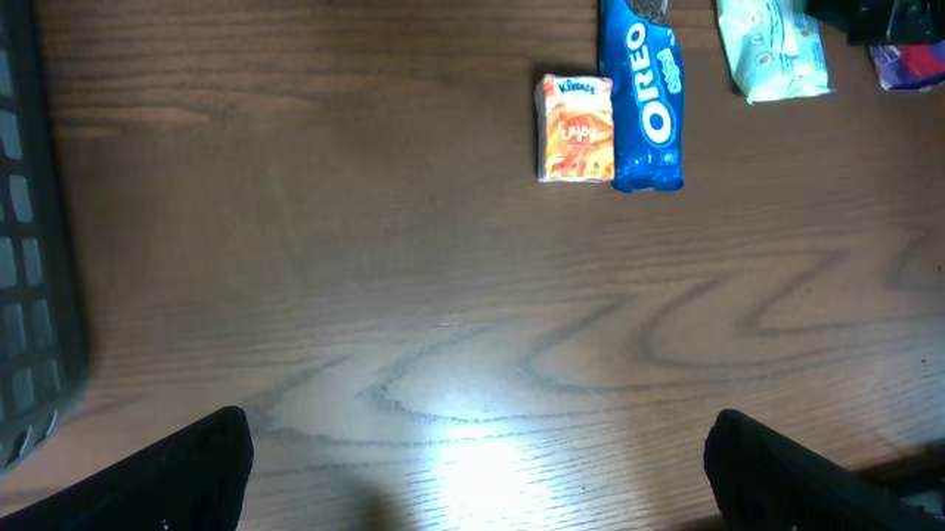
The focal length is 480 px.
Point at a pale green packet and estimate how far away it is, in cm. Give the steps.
Pixel: (770, 31)
Opposite edges: (727, 55), (819, 38)
Span in pixels = √((819 - 727)² + (55 - 38)²) = 94 px
Physical span ≈ 7.2 cm
Depth = focal length · physical span / span in pixels = 480 · 7.2 / 94 = 36.8 cm
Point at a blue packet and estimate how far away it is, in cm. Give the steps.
Pixel: (641, 58)
Opposite edges: (612, 96), (682, 96)
Span in pixels = 682 - 612 = 70 px
Physical span ≈ 5.0 cm
Depth = focal length · physical span / span in pixels = 480 · 5.0 / 70 = 34.3 cm
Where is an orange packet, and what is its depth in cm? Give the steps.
Pixel: (572, 98)
Opposite edges: (575, 77), (575, 180)
Span in pixels = 180 - 77 = 103 px
Physical span ≈ 7.2 cm
Depth = focal length · physical span / span in pixels = 480 · 7.2 / 103 = 33.6 cm
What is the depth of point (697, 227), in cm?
39.1
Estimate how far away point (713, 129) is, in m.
0.390
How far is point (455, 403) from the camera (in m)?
0.365
